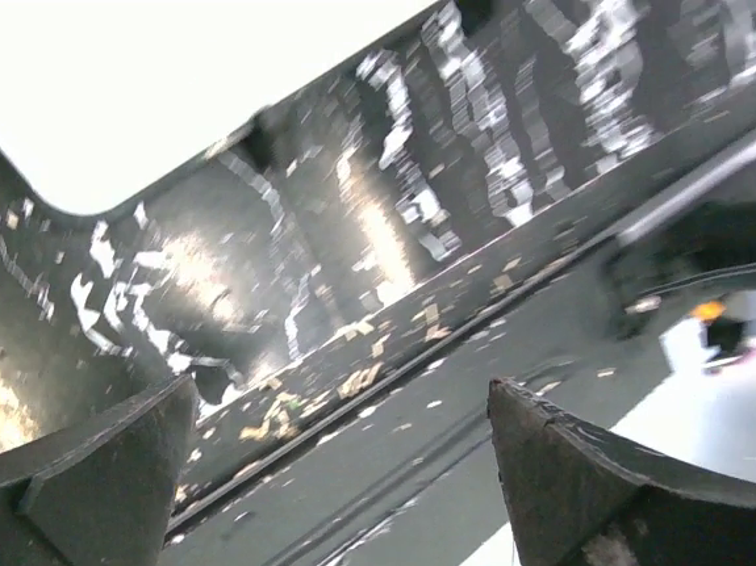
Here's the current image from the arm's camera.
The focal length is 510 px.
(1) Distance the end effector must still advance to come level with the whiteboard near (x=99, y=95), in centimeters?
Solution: 9.6cm
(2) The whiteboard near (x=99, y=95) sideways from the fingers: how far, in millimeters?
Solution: 86mm to the left
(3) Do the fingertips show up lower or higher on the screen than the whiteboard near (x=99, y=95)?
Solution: lower
